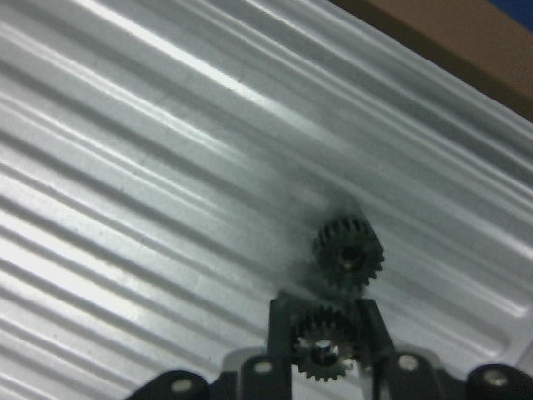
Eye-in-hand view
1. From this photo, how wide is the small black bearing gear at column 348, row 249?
20 mm
